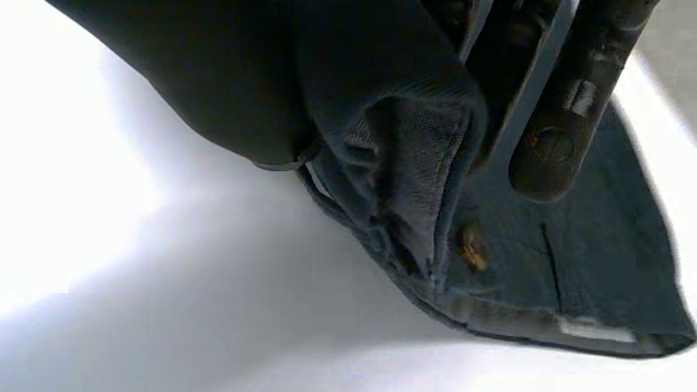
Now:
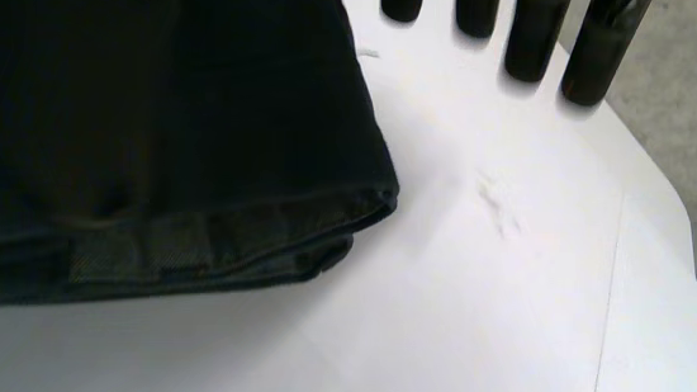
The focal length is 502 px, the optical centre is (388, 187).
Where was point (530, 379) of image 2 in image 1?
out of view
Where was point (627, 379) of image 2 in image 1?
out of view
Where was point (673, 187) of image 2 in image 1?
out of view
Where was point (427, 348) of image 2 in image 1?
out of view
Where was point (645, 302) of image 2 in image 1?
out of view
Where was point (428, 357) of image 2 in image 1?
out of view
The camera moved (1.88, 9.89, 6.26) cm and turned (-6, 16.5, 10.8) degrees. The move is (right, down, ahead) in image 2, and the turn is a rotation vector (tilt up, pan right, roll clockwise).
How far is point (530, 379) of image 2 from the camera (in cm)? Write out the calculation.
In image 1: out of view, so can't triangulate
Estimated depth ≈ 24.1 cm
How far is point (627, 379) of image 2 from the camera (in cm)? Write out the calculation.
In image 1: out of view, so can't triangulate
Estimated depth ≈ 30.4 cm
